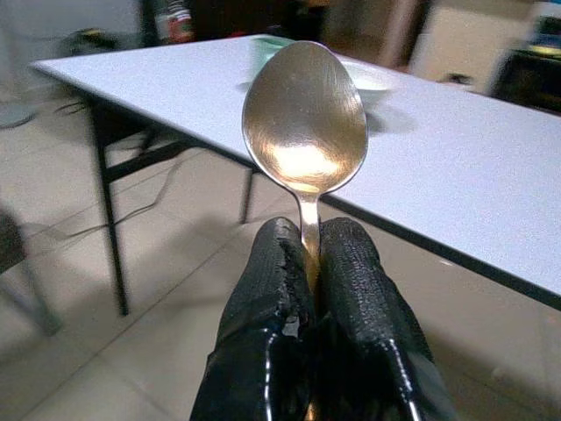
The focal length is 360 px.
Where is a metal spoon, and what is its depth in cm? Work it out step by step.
Location: (305, 123)
Endpoints: (273, 180), (368, 138)
Span in pixels = √((368 − 273)² + (180 − 138)²) = 104 px
Real span ≈ 3.7 cm
Depth = focal length × real span / span in pixels = 360 × 3.7 / 104 = 12.8 cm
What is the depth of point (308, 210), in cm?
11.4
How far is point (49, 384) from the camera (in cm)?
80.9
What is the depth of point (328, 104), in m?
0.123
